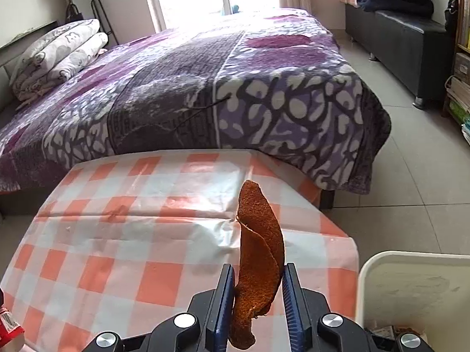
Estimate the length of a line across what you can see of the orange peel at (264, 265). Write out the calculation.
Physical span ≈ 2.0 cm
Edge pixels: (239, 264), (284, 267)
Span in pixels = sqrt((284 - 239)^2 + (267 - 264)^2) = 45 px
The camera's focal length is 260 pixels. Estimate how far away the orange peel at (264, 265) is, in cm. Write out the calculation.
Depth = focal length * physical span / span in pixels = 260 * 2.0 / 45 = 11.6 cm
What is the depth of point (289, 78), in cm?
42.5
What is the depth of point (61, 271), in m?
0.313
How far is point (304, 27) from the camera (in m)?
0.742
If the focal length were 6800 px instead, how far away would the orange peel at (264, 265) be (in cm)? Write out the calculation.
Depth = focal length * physical span / span in pixels = 6800 * 2.0 / 45 = 302.2 cm
